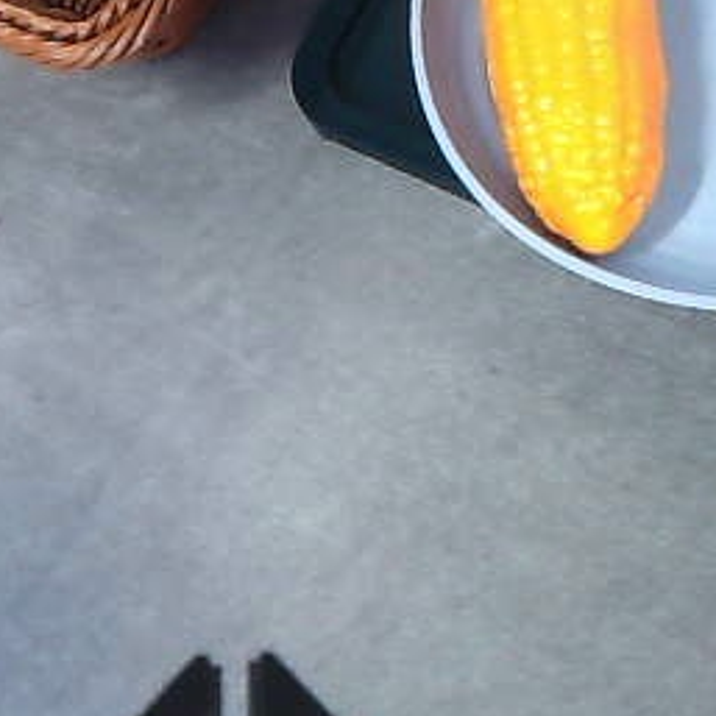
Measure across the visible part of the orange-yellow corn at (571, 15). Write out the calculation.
Physical size ≈ 4.7 cm
Endpoints: (479, 24), (659, 7)
Size in pixels = √((659 - 479)² + (24 - 7)²) = 181 px
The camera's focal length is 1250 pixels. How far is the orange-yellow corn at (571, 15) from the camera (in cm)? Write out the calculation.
Depth = focal length × physical size / size in pixels = 1250 × 4.7 / 181 = 32.5 cm
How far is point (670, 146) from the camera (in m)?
0.350
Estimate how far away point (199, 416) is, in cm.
38.7
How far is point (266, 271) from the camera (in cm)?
39.2
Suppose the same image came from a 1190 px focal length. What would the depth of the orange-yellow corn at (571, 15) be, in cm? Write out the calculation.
Depth = focal length × physical size / size in pixels = 1190 × 4.7 / 181 = 30.9 cm
